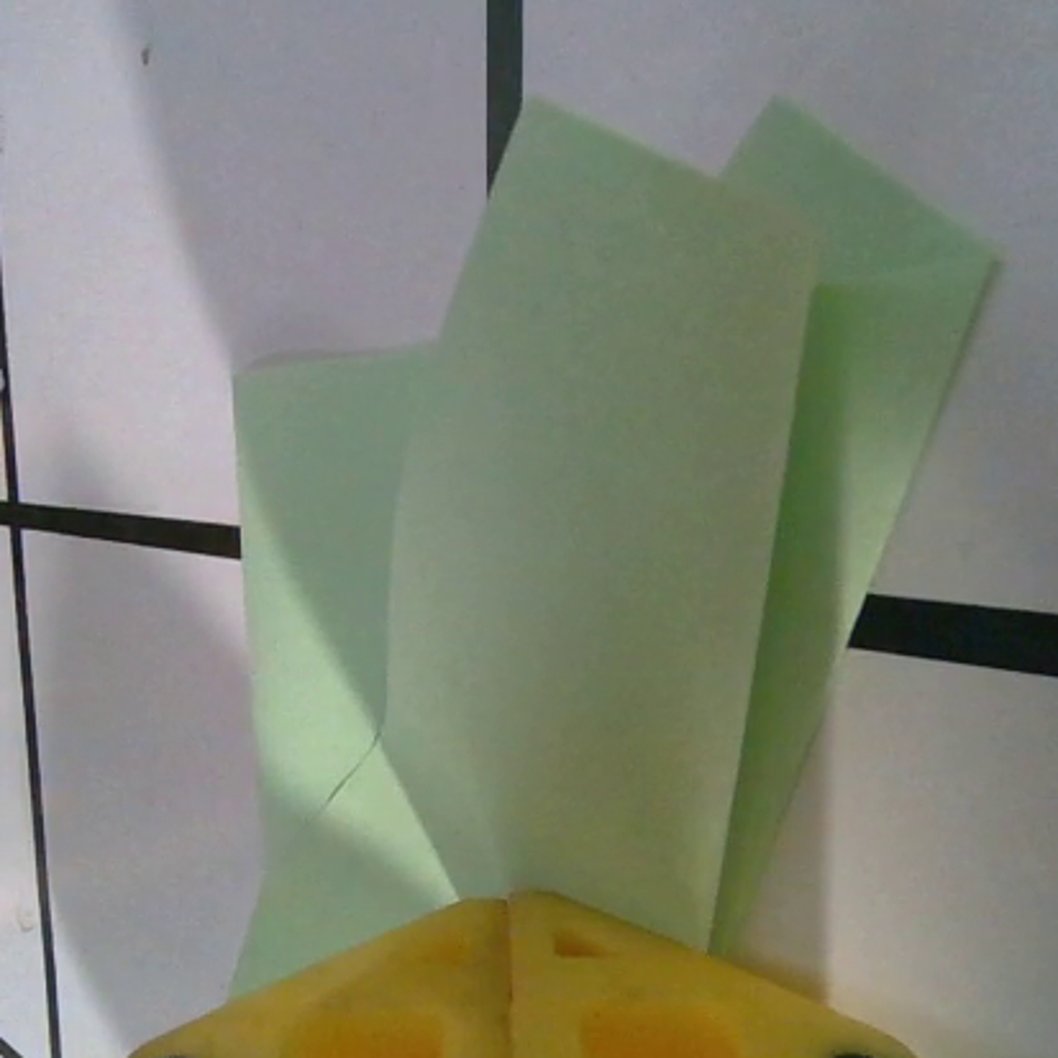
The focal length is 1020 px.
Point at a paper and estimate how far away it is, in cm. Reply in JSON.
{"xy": [523, 685], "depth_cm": 8.8}
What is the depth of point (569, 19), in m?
0.080
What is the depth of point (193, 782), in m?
0.131
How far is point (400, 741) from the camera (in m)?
0.100
